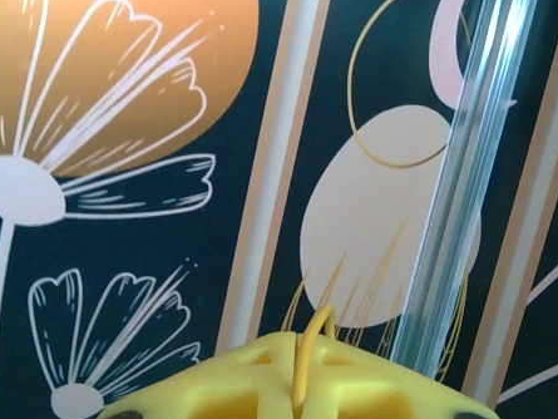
The spot at (149, 256) appears at a camera distance of 38.4 centimetres.
The estimated distance from the spot at (154, 141) to the spot at (30, 133) is 8.2 centimetres.
Measured in 3D, the distance from the spot at (551, 113) to the spot at (122, 192) is 42.7 centimetres.
In this image, the depth of the spot at (253, 366) is roughly 8.0 centimetres.
The spot at (551, 113) sits 49.9 centimetres from the camera.
